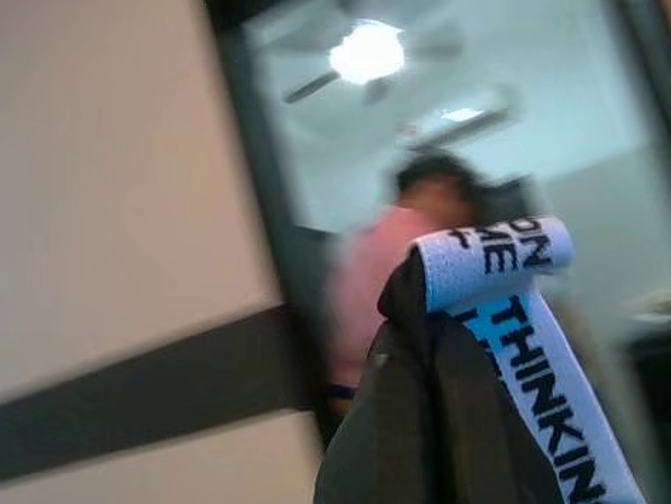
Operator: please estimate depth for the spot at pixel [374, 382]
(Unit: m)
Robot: Around 0.083 m
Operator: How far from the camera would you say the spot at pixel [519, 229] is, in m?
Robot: Around 0.142 m
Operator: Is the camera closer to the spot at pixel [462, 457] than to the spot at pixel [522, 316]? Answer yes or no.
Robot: Yes
